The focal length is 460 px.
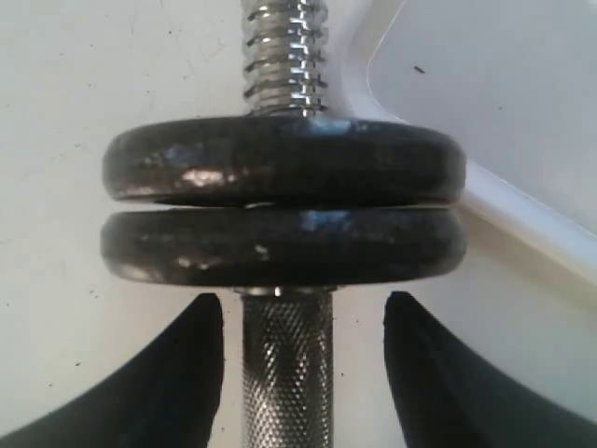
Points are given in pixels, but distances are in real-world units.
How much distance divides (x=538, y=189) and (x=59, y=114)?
0.185 meters

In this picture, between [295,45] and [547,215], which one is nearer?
[295,45]

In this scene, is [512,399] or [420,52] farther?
[420,52]

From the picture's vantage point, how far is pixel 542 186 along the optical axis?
0.186 m

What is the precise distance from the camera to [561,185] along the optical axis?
187mm

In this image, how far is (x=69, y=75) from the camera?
168 mm

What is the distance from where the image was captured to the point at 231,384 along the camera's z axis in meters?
0.164

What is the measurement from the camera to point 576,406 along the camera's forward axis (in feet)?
0.604

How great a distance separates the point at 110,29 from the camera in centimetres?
17.1

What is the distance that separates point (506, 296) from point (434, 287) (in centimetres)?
3.0

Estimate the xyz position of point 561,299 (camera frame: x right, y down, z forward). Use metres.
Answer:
(0.107, 0.039, 0.187)

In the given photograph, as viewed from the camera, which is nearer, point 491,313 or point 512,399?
point 512,399

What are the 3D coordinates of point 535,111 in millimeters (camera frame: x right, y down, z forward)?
(97, -37, 188)

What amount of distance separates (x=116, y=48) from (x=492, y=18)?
0.488ft

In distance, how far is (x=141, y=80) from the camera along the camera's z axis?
17.1 centimetres

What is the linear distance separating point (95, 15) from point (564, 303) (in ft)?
0.700

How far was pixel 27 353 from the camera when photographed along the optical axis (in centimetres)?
16.0
